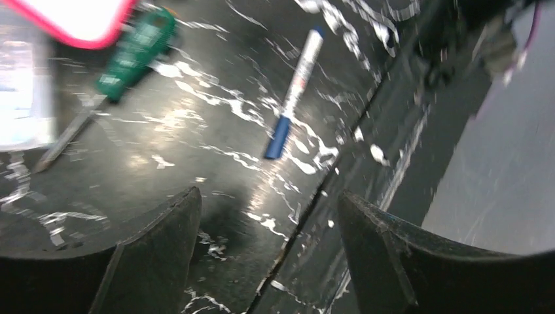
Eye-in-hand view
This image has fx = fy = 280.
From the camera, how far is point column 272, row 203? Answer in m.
Close to 0.262 m.
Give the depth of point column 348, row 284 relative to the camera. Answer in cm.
I'd say 27.4 cm.
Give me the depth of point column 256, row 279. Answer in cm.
Approximately 25.2 cm.
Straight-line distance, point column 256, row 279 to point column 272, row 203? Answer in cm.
I get 6.8 cm.
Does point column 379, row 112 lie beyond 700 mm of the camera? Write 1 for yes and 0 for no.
0
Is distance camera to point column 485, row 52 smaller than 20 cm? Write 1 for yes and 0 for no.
0
